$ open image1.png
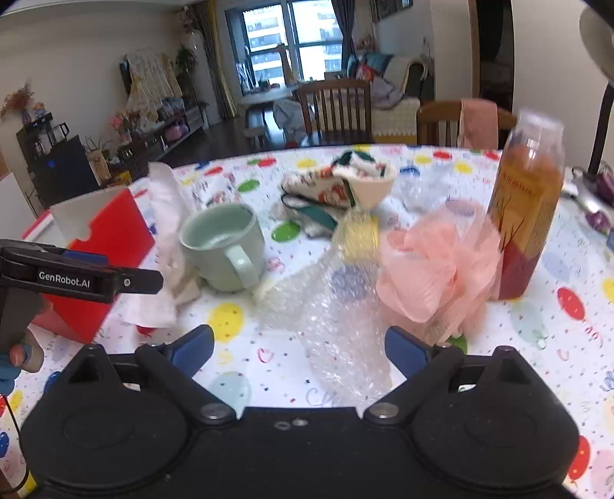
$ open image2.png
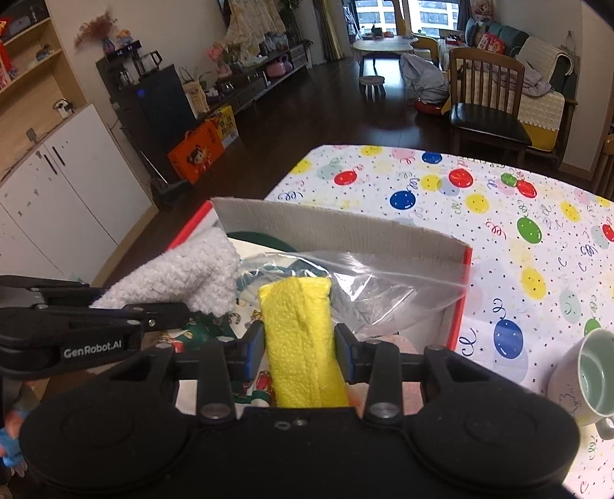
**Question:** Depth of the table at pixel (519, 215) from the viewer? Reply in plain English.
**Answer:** The camera is 0.3 m from the table at pixel (519, 215).

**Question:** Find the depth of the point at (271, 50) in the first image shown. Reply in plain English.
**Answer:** The camera is 3.9 m from the point at (271, 50) in the first image shown.

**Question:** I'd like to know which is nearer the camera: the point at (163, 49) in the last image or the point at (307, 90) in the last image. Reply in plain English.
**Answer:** The point at (163, 49) in the last image is in front.

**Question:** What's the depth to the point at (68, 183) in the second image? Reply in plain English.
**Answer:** 1.2 m, roughly.

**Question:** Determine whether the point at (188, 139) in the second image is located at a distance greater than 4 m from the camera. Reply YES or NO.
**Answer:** NO

